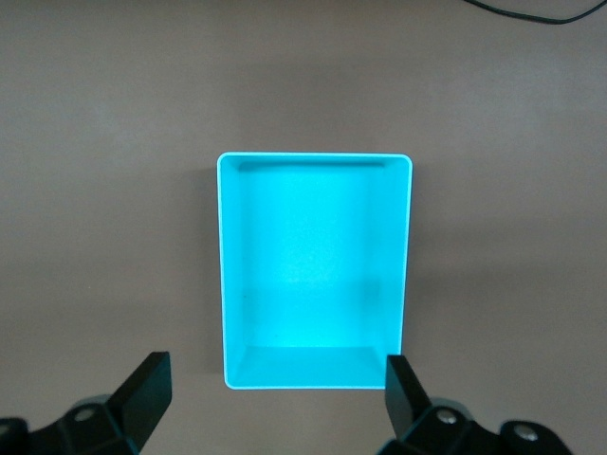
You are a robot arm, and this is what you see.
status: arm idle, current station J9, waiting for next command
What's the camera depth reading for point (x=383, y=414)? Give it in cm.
Roughly 60.9cm

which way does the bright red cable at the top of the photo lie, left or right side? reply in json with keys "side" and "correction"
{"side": "right", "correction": "the cable is black, not red"}

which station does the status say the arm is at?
J9

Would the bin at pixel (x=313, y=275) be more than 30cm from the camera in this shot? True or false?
True

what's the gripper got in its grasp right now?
it isn't gripping anything, though one finger overlaps a corner of the container in view and it's not clear if they touch.

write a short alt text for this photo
an empty bright blue rectangular bin sits on a plain grey-brown surface, seen from above.

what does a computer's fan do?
it moves air over hot parts like the processor to keep them cool.

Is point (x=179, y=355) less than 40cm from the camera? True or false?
False

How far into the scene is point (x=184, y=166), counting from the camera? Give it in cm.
Roughly 54.4cm

